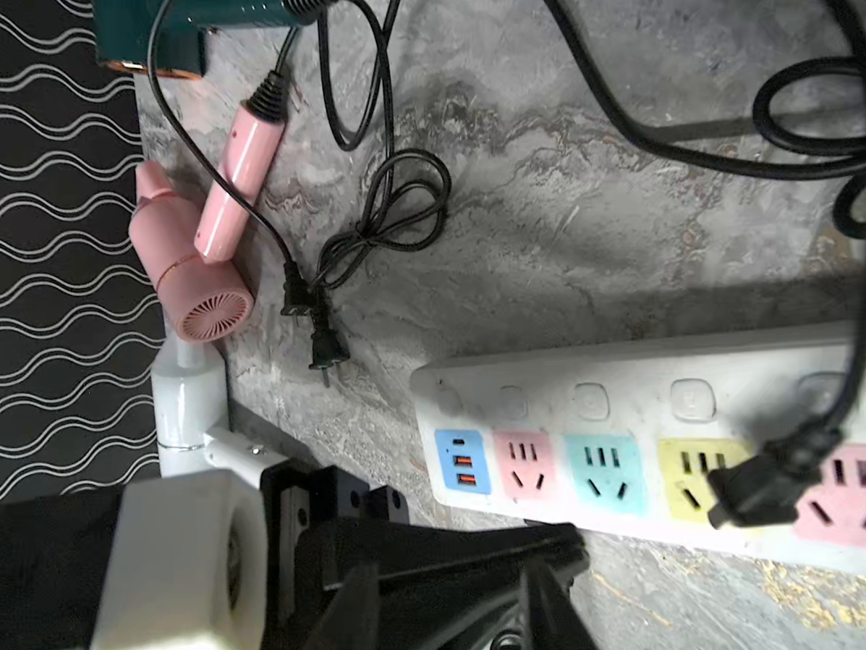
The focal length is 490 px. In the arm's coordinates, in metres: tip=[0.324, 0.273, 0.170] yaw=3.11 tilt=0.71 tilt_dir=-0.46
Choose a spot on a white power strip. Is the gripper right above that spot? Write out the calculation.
White power strip: at (587, 437)
Spot straight below the gripper: (657, 403)
Error right in the image ≈ -0.029 m
Error up in the image ≈ -0.022 m
Image right, in the arm's axes = (cos(yaw), sin(yaw)) = (cos(3.11), sin(3.11)) = (-1.000, 0.032)
Image up, in the arm's axes = (-sin(yaw), cos(yaw)) = (-0.032, -1.000)
Move = error right * image right + error up * image up = -0.029 * (-1.000, 0.032) + (-0.022) * (-0.032, -1.000) = (0.030, 0.021) m
Target = tip + move = (0.324, 0.273) + (0.030, 0.021) = (0.354, 0.294) m
Distance to move = sqrt(0.030^2 + 0.021^2) = 0.037 m
Lined up (within 0.02 m)? 0.037 >= 0.02, so no
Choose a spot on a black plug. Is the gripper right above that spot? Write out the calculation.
Black plug: at (761, 488)
Spot straight below the gripper: (657, 403)
Error right in the image ≈ 0.039 m
Error up in the image ≈ -0.017 m
Image right, in the arm's axes = (cos(yaw), sin(yaw)) = (cos(3.11), sin(3.11)) = (-1.000, 0.032)
Image up, in the arm's axes = (-sin(yaw), cos(yaw)) = (-0.032, -1.000)
Move = error right * image right + error up * image up = 0.039 * (-1.000, 0.032) + (-0.017) * (-0.032, -1.000) = (-0.038, 0.018) m
Target = tip + move = (0.324, 0.273) + (-0.038, 0.018) = (0.286, 0.291) m
Distance to move = sqrt((-0.038)^2 + 0.018^2) = 0.042 m
Lined up (within 0.02 m)? 0.042 >= 0.02, so no
